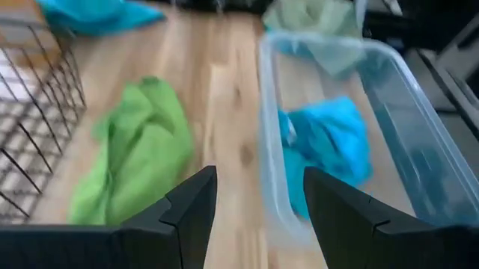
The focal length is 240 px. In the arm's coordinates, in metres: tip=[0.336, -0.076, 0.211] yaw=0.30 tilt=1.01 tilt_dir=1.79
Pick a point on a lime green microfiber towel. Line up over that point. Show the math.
Lime green microfiber towel: at (142, 134)
Going straight down, the gripper lands at: (227, 267)
Error right in the image: about -0.126 m
Error up in the image: about 0.155 m
Image right, in the arm's axes = (cos(yaw), sin(yaw)) = (cos(0.30), sin(0.30)) = (0.955, 0.296)
Image up, in the arm's axes = (-sin(yaw), cos(yaw)) = (-0.296, 0.955)
Move = error right * image right + error up * image up = -0.126 * (0.955, 0.296) + 0.155 * (-0.296, 0.955) = (-0.166, 0.111) m
Target = tip + move = (0.336, -0.076) + (-0.166, 0.111) = (0.170, 0.035) m
Distance to move = sqrt((-0.166)^2 + 0.111^2) = 0.200 m
Lined up before moving (within 0.02 m)? 0.200 >= 0.02, so no
